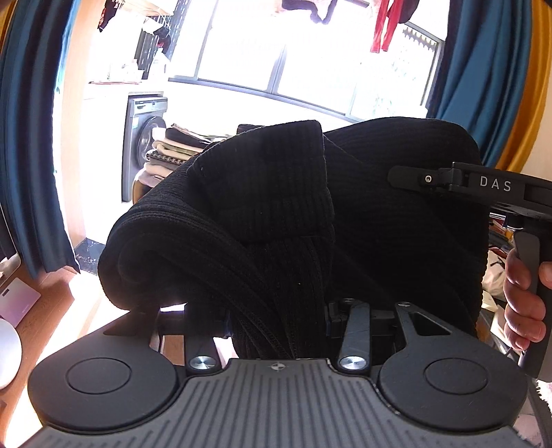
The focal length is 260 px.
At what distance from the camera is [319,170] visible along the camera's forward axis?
0.093 metres

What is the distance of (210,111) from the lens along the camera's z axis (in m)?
2.191

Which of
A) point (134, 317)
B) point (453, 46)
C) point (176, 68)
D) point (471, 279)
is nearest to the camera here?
point (134, 317)

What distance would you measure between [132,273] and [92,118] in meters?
1.713

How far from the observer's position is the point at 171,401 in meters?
0.044

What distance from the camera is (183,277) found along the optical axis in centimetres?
8.6

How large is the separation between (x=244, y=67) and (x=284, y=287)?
8.488 ft

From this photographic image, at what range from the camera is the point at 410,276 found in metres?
0.150

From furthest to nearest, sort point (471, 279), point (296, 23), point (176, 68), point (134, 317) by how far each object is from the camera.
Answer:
point (176, 68), point (296, 23), point (471, 279), point (134, 317)

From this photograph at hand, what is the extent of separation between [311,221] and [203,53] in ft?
8.842

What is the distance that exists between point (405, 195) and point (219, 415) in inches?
6.28

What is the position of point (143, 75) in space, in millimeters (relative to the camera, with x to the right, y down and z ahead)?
(-1355, -1524, 2019)

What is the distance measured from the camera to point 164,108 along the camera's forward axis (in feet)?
6.755

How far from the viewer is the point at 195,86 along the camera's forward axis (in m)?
2.082

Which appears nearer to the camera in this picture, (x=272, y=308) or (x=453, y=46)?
(x=272, y=308)

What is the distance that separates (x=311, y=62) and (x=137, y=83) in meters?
1.590

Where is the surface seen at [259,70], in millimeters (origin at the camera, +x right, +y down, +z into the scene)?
(-164, -1502, 2144)

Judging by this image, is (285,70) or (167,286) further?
(285,70)

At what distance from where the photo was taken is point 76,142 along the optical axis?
1057mm

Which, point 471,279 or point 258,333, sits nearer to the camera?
point 258,333

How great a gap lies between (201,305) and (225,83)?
259.4 centimetres

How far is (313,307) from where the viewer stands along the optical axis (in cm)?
9.8

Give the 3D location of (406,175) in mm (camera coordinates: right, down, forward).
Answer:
(86, -33, 153)
